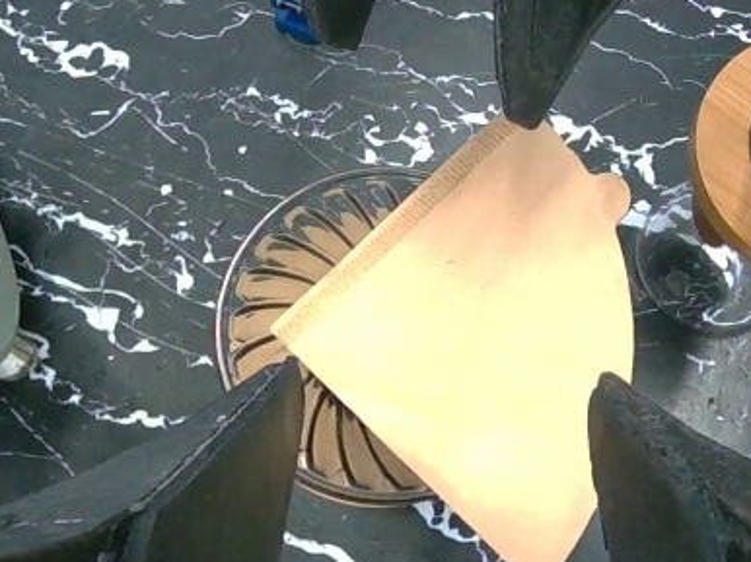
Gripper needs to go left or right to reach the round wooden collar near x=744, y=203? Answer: right
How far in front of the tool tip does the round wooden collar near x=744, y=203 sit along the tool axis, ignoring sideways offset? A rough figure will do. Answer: about 12 cm
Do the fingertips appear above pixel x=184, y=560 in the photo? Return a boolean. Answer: true
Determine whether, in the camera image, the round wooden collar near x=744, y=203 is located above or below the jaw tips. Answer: above
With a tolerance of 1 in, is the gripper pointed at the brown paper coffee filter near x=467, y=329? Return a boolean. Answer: false
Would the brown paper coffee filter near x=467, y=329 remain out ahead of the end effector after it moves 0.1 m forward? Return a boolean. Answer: false
